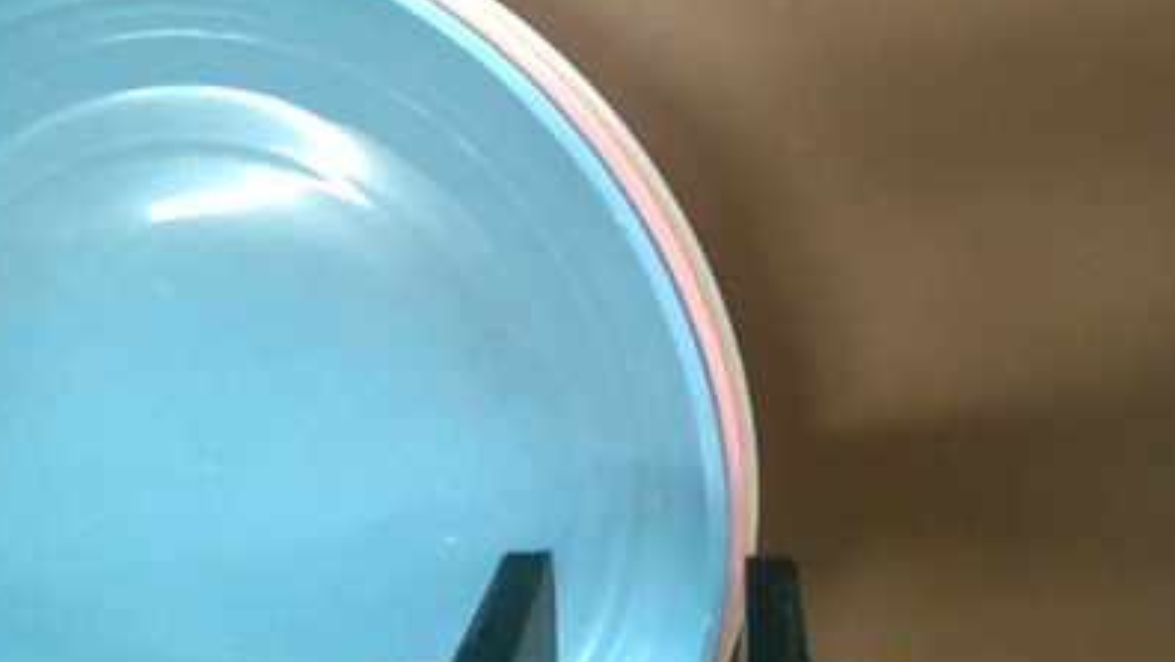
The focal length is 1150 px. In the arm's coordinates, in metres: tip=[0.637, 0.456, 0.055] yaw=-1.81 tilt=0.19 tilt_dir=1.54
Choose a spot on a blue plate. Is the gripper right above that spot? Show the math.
Blue plate: at (218, 414)
Spot straight below the gripper: (687, 554)
Gap right in the image: about -0.089 m
Gap up in the image: about 0.016 m
Image right, in the arm's axes = (cos(yaw), sin(yaw)) = (cos(-1.81), sin(-1.81)) = (-0.237, -0.972)
Image up, in the arm's axes = (-sin(yaw), cos(yaw)) = (0.972, -0.237)
Move = gap right * image right + gap up * image up = -0.089 * (-0.237, -0.972) + 0.016 * (0.972, -0.237) = (0.037, 0.083) m
Goal = tip + move = (0.637, 0.456) + (0.037, 0.083) = (0.674, 0.539) m
Distance to move = sqrt(0.037^2 + 0.083^2) = 0.091 m
Lined up (within 0.02 m)? 0.091 >= 0.02, so no
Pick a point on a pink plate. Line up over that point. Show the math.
Pink plate: at (660, 238)
Spot straight below the gripper: (687, 554)
Gap right in the image: about -0.002 m
Gap up in the image: about 0.053 m
Image right, in the arm's axes = (cos(yaw), sin(yaw)) = (cos(-1.81), sin(-1.81)) = (-0.237, -0.972)
Image up, in the arm's axes = (-sin(yaw), cos(yaw)) = (0.972, -0.237)
Move = gap right * image right + gap up * image up = -0.002 * (-0.237, -0.972) + 0.053 * (0.972, -0.237) = (0.052, -0.011) m
Goal = tip + move = (0.637, 0.456) + (0.052, -0.011) = (0.689, 0.445) m
Distance to move = sqrt(0.052^2 + (-0.011)^2) = 0.053 m
Lined up before moving (within 0.02 m)? 0.053 >= 0.02, so no
